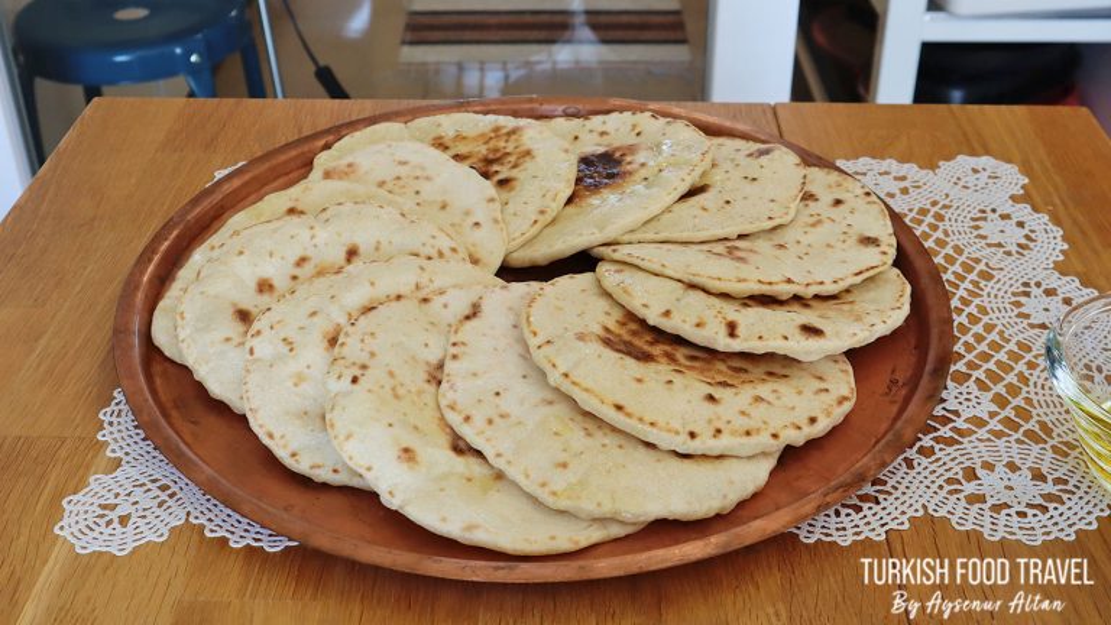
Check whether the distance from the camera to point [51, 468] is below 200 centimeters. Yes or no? Yes
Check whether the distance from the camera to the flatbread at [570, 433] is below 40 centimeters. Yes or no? No
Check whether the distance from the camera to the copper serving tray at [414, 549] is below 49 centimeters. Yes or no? No
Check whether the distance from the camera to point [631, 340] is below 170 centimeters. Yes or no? Yes
